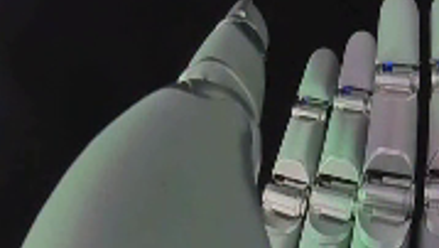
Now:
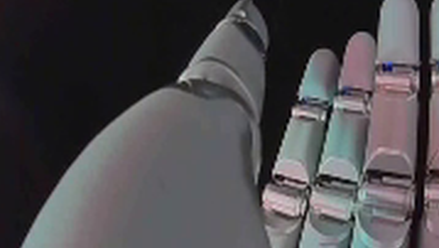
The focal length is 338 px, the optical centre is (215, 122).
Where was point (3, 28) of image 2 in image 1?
[1, 12]
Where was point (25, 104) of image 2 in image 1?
[23, 87]
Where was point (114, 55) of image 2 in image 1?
[111, 39]
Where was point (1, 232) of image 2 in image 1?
out of view
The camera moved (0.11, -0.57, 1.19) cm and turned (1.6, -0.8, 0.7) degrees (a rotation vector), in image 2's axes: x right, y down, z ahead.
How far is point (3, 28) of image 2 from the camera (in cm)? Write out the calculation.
Match in image 1: (1, 12)
Lens distortion: too large to triangulate
Depth by eye: about 84.7 cm
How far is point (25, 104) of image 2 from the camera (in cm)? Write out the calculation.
Match in image 1: (23, 87)
Lens distortion: too large to triangulate
Depth by eye: about 76.3 cm
